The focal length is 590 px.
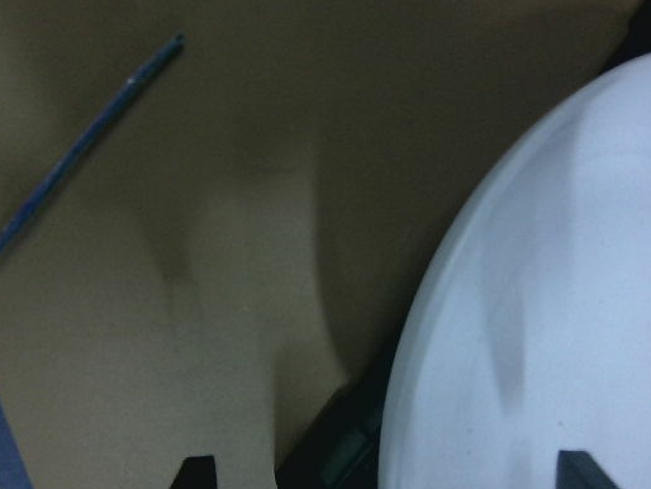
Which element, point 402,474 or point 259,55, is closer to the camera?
point 402,474

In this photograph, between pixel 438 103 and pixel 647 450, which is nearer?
pixel 438 103

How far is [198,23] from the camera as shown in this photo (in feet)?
0.491

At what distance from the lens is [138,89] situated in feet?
0.498

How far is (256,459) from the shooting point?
202mm

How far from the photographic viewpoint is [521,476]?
19.3 centimetres

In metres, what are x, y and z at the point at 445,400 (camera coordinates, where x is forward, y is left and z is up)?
(0.165, -0.034, -0.044)

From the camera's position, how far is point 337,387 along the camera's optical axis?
200mm

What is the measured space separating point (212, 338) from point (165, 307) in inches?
0.70

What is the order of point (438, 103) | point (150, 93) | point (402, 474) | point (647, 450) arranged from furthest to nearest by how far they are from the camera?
point (647, 450) > point (438, 103) > point (150, 93) > point (402, 474)

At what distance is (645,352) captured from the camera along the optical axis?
20.3 cm

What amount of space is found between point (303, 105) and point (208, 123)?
0.026 m

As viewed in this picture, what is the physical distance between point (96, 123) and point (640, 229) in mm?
164

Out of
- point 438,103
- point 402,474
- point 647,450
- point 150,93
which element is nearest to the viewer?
point 402,474

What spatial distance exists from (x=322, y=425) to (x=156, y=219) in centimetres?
9.3

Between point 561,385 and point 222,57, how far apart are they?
0.148m

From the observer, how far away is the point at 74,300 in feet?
0.545

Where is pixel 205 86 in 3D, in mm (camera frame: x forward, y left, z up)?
(156, 31, 41)

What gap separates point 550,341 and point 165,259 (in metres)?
0.123

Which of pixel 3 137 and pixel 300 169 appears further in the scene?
pixel 300 169

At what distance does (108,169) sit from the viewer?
0.157m

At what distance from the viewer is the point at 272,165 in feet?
0.547

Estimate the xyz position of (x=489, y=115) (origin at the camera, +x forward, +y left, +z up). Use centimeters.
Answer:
(18.0, -5.0, 3.9)
